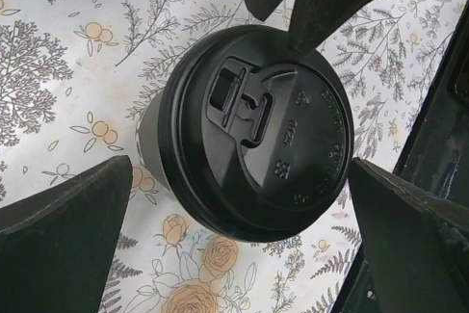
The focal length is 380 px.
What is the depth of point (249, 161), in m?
0.140
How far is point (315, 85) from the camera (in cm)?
16.0
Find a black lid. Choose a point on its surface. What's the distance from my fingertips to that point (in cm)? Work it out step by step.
Where the fingertips would meet: at (240, 166), depth ≈ 14.9 cm
Black lid: at (254, 126), depth ≈ 14.5 cm
Forward = object depth - fingertip depth = 14.5 - 14.9 = -0.4 cm
Right of the fingertips ≈ 0.6 cm
Down from the fingertips ≈ -1.6 cm
Total distance = √(forward² + right² + down²) = √((-0.4)² + 0.6² + (-1.6)²) = 1.8 cm
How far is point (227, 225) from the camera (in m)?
0.139
